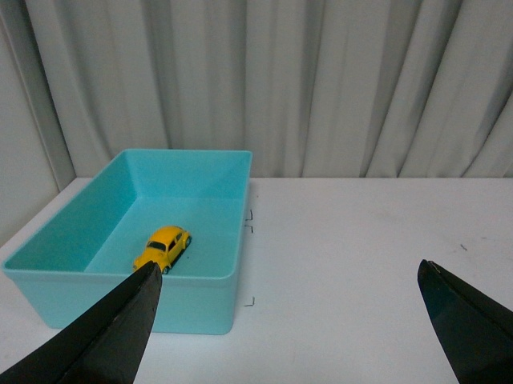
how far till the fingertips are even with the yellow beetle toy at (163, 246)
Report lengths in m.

0.255m

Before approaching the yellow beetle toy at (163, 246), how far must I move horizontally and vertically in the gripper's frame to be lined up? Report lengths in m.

0.130m to the left and 0.199m down

